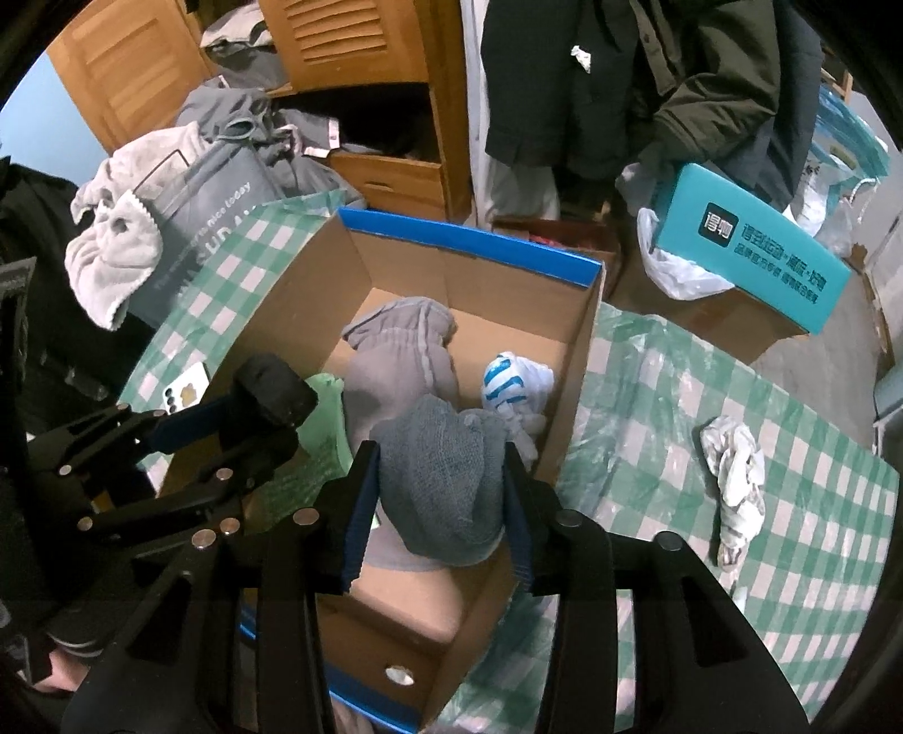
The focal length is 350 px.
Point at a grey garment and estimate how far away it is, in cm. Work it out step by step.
Location: (395, 350)
Endpoints: (344, 375), (454, 372)
Size in the image = √((454 - 344)² + (375 - 372)²) = 110 px
True size ≈ 8.6 cm
Depth = focal length × true size / size in the image = 350 × 8.6 / 110 = 27.4 cm
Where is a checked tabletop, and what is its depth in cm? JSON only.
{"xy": [678, 396], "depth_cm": 25.6}
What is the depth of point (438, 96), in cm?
52.5
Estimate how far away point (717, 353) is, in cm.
25.7
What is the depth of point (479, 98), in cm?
46.0
